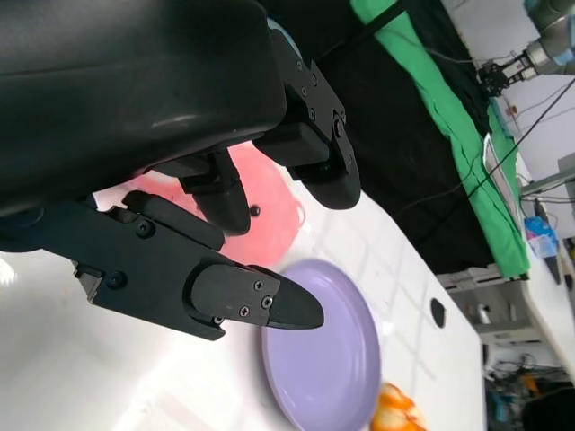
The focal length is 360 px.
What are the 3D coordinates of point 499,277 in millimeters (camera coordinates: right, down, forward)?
(615, 183, 1053)

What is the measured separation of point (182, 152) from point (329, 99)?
8.2cm

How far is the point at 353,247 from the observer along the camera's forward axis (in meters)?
0.570

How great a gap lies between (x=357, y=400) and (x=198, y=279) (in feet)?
1.356

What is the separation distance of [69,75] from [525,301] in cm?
131.3

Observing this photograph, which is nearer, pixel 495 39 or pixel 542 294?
pixel 542 294

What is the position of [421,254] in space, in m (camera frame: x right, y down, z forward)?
(0.395, 0.119, 1.086)

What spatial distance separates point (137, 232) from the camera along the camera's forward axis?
3.43 inches

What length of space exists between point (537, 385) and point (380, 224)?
260.7cm

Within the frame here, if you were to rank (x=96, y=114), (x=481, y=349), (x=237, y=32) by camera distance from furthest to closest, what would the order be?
(x=481, y=349)
(x=237, y=32)
(x=96, y=114)

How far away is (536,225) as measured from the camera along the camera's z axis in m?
1.331

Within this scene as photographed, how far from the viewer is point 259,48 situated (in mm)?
82

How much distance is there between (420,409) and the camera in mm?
552

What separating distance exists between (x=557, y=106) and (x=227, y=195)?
2366 millimetres

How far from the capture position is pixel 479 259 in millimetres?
1038

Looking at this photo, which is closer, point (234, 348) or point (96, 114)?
point (96, 114)

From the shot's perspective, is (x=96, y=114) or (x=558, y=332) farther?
(x=558, y=332)

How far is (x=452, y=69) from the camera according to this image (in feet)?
3.362

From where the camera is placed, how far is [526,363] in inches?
93.81

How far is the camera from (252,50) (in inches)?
3.17

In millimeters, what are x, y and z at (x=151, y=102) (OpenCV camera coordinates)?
(-25, -20, 62)

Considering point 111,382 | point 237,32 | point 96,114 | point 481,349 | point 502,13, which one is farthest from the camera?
point 502,13

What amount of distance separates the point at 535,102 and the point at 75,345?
231.3 centimetres
